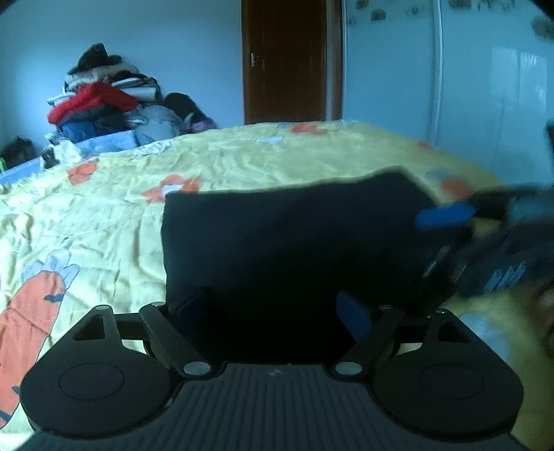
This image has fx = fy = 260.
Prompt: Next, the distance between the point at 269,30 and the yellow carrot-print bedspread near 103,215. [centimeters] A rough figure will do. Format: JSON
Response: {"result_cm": 253}

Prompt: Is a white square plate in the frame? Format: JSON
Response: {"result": false}

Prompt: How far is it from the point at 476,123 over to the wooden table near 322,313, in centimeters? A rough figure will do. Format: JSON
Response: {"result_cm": null}

